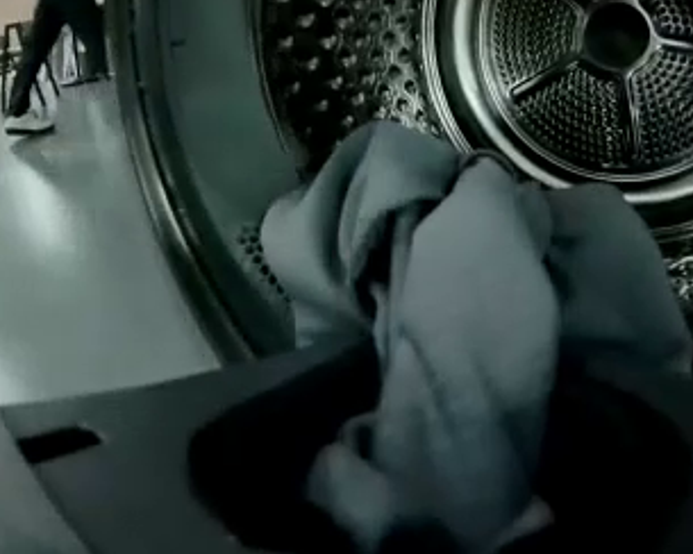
depth reading for pixel (596, 23) - 27.9 cm
far object pixel (335, 21) vs pixel (219, 112) - pixel (335, 21)
more remote of pixel (198, 144) and pixel (621, 178) - pixel (621, 178)
distance camera to pixel (205, 5) - 15.7 cm
pixel (203, 164) camera depth - 18.9 cm
d(pixel (205, 5), pixel (335, 21)) - 23.1 cm
